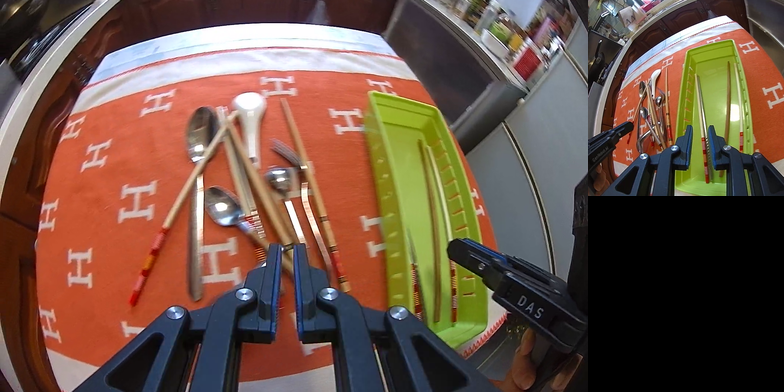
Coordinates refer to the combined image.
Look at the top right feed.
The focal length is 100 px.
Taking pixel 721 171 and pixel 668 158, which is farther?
pixel 721 171

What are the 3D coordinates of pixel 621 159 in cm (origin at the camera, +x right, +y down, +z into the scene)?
(-27.1, 23.7, 29.1)

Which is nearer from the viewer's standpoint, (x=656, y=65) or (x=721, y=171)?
(x=721, y=171)

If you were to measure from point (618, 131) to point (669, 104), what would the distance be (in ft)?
0.48

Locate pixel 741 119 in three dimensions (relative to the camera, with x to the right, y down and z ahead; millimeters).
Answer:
(94, 36, 152)

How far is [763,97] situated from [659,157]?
0.627ft

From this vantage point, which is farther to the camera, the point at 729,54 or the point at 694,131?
the point at 729,54

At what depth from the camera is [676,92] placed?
0.26m

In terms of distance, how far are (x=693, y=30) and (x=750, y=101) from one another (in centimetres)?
39.5

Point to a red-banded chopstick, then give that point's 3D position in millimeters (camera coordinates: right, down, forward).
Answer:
(701,116), at (30, 36, 194)

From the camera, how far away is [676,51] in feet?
1.15

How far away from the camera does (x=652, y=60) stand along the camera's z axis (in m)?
0.43

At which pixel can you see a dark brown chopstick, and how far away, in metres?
[727, 96], 0.184 metres

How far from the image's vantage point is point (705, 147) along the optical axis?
6.41 inches

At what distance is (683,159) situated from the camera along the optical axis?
0.227ft

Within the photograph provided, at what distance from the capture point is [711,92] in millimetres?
209

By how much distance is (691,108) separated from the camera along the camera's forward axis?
0.21 meters

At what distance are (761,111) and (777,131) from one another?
1.91 inches

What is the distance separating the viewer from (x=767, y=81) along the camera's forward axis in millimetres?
153
